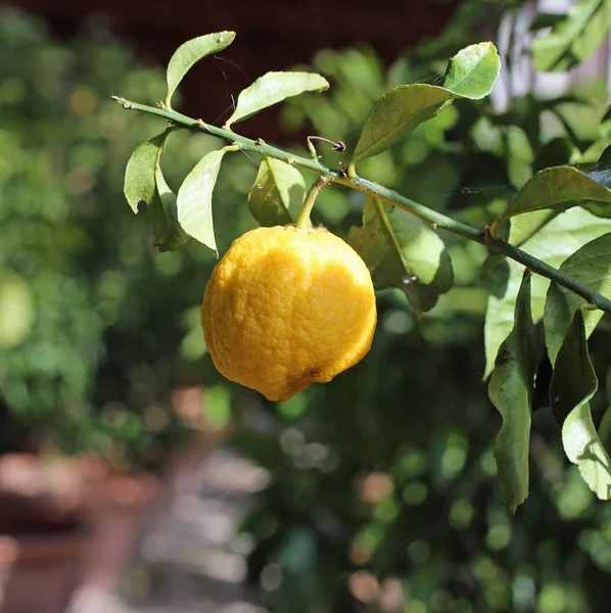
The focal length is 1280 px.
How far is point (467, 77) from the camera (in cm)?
47.6
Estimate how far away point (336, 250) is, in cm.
50.6
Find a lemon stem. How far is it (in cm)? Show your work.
Position in the image: (311, 201)
Endpoints: (298, 227), (323, 177)
Span in the image = √((323 - 298)² + (227 - 177)²) = 56 px
Physical span ≈ 2.2 cm
Distance = focal length × physical span / span in the image = 1280 × 2.2 / 56 = 50.3 cm
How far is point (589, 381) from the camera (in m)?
0.481
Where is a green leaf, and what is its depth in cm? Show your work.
Position in the image: (515, 401)
Endpoints: (511, 511), (525, 272)
Span in the image = √((525 - 511)² + (511 - 272)²) = 239 px
Physical span ≈ 9.3 cm
Distance = focal length × physical span / span in the image = 1280 × 9.3 / 239 = 49.8 cm
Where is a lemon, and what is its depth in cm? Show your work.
Position in the image: (287, 310)
Endpoints: (212, 357), (363, 263)
Span in the image = √((363 - 212)² + (357 - 263)²) = 178 px
Physical span ≈ 7.0 cm
Distance = focal length × physical span / span in the image = 1280 × 7.0 / 178 = 50.3 cm
